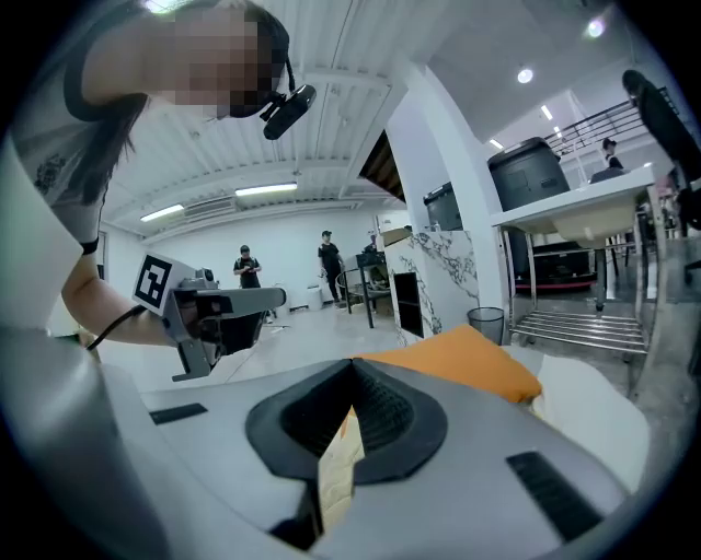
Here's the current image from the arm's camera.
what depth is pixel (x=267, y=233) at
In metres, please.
3.810 metres, roughly.
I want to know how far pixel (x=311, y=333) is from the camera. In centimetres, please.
Depth: 203.2 centimetres.
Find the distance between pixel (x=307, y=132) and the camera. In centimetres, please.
Somewhere near 200.3 centimetres.
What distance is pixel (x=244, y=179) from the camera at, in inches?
About 104.2 inches from the camera.
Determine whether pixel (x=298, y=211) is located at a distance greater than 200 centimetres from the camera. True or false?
True
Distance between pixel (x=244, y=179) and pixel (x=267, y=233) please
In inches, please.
Close to 56.5 inches.
